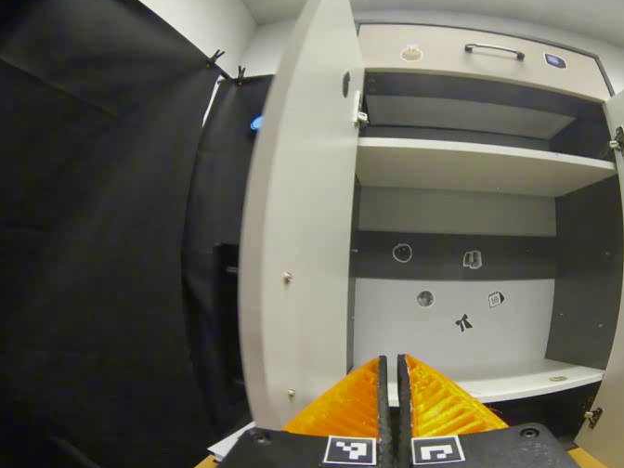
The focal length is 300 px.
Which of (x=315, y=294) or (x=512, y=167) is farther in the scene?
(x=512, y=167)

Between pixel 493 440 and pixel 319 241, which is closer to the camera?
pixel 493 440

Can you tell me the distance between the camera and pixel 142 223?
2.222 feet

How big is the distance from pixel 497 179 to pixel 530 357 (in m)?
0.498

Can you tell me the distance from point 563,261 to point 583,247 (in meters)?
0.093

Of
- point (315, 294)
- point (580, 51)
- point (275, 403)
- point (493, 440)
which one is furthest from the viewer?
point (580, 51)

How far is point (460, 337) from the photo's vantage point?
1.850 feet

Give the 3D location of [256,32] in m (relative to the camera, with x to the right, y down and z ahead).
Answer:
(-0.373, -1.115, 1.156)

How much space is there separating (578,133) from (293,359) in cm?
64.3

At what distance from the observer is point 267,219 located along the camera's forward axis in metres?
0.155

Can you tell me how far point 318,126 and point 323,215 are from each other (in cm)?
8.6

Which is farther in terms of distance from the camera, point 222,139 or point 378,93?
point 222,139

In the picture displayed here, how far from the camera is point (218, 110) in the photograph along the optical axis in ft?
2.993

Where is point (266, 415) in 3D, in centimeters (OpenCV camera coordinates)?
(-3.6, 11.9, 14.5)

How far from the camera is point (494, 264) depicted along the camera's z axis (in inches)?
21.60

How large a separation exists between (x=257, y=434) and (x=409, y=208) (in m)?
0.595

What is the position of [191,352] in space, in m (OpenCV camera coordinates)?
(-0.397, 0.400, 0.804)

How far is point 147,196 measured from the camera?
690mm

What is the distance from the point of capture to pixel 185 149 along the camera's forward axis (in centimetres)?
80.1

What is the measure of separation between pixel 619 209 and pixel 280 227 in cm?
50.8

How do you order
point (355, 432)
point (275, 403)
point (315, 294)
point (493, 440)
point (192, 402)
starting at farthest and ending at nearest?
point (192, 402) → point (315, 294) → point (275, 403) → point (355, 432) → point (493, 440)

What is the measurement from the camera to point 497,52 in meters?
0.325

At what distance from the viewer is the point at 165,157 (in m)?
0.734
